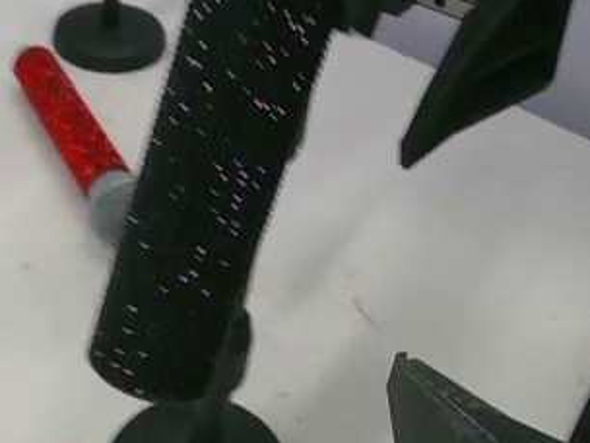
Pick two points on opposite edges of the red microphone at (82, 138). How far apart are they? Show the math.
True span: about 3.7 cm
Endpoints: (58, 152), (101, 129)
Span in pixels = sqrt((101 - 58)^2 + (152 - 129)^2) = 49 px
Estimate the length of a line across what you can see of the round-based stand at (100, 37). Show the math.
True span: about 10.4 cm
Endpoints: (53, 37), (163, 37)
Span in pixels = 163 - 53 = 110 px
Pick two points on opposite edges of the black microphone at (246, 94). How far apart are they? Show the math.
True span: about 3.6 cm
Endpoints: (170, 68), (305, 114)
Span in pixels = sqrt((305 - 170)^2 + (114 - 68)^2) = 143 px
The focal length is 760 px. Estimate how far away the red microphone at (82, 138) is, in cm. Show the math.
Distance = focal length * true span / span in pixels = 760 * 3.7 / 49 = 57.4 cm
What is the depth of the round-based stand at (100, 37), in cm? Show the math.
Distance = focal length * true span / span in pixels = 760 * 10.4 / 110 = 71.9 cm
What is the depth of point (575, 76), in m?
0.751
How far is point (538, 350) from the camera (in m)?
0.538
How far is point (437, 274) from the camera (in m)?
0.576
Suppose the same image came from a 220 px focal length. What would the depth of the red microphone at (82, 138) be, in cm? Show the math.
Distance = focal length * true span / span in pixels = 220 * 3.7 / 49 = 16.6 cm
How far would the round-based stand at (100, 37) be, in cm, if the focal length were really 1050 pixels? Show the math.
Distance = focal length * true span / span in pixels = 1050 * 10.4 / 110 = 99.3 cm
